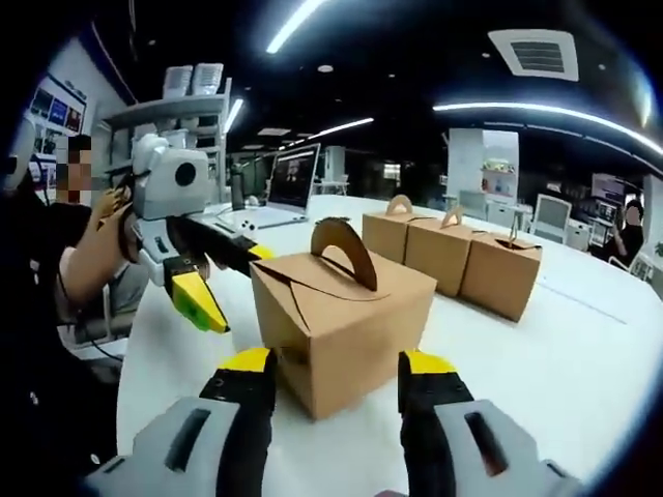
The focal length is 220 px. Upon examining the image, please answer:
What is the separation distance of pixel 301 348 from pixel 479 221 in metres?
0.997

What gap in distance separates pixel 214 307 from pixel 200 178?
13.0 cm

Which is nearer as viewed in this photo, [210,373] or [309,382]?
[309,382]

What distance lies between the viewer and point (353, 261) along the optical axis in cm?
11.8

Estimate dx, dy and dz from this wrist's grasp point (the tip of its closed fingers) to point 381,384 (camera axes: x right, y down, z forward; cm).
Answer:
(2.3, 4.6, 1.2)

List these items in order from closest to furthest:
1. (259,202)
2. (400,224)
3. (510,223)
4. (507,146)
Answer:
1. (400,224)
2. (259,202)
3. (510,223)
4. (507,146)

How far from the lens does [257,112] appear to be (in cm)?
396.0

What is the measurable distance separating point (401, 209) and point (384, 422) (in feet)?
1.082

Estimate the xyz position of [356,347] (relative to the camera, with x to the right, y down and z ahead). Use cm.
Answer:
(1.1, 5.0, 10.5)

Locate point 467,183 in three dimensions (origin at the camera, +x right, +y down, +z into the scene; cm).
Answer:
(293.0, -147.4, 408.0)

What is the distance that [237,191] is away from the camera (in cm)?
99.2

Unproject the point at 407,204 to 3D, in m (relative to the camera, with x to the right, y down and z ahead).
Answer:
(0.127, -0.080, 0.367)

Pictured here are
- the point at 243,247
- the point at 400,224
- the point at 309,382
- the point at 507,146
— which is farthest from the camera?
the point at 507,146

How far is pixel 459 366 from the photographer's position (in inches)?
5.89

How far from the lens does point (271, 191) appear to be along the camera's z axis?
90.9cm

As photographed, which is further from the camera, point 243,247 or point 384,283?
point 243,247

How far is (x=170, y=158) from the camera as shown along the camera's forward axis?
0.461 feet

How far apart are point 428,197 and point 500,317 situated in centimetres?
503.7

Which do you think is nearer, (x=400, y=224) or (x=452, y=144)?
(x=400, y=224)

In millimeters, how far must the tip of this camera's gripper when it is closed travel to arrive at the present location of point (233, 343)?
126

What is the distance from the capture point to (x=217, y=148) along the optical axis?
1.705 meters

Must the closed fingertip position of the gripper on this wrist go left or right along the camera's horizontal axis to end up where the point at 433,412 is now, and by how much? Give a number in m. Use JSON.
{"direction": "right", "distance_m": 0.022}

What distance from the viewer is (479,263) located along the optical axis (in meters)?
0.227

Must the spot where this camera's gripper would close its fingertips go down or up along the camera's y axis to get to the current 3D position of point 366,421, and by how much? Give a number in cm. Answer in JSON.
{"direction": "down", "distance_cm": 5.9}

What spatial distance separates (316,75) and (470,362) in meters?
3.850

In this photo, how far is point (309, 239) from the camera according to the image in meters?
0.510

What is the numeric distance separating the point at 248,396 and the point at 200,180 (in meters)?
0.193
